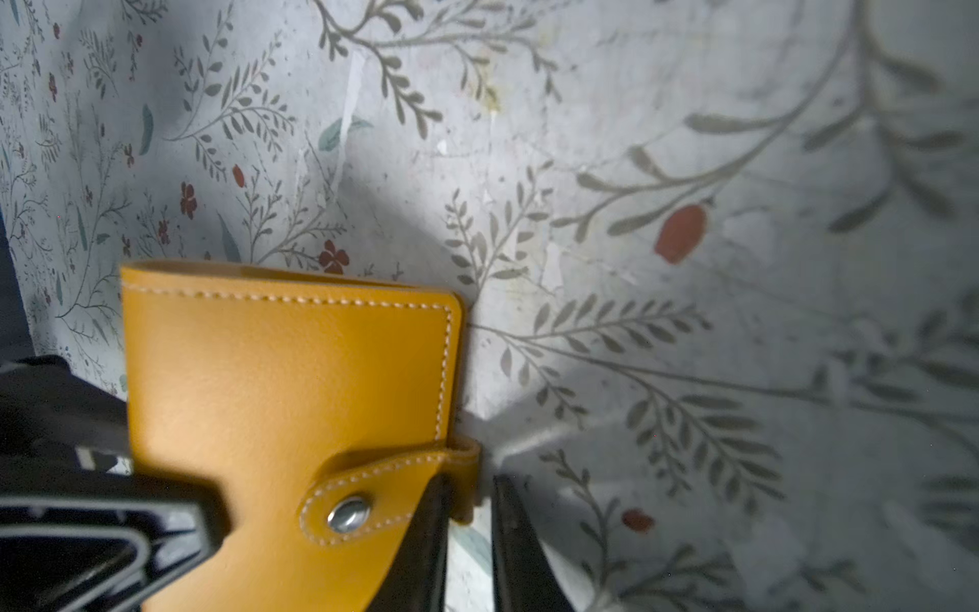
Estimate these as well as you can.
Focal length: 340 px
Query: Which way must you shift to be aligned with the card holder @ (287, 381): left or right?
Result: Left
Query: How much do I need to move up or down, in my own frame, to center the gripper on the card holder @ (287, 381)?
Result: 3.7 cm up
